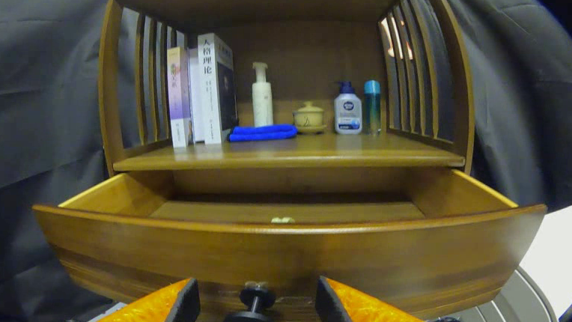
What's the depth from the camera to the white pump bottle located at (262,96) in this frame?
approximately 51.7 cm
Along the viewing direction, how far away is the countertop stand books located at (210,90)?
approximately 44.3 cm
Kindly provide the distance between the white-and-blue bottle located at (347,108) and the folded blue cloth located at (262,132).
approximately 20.3 cm
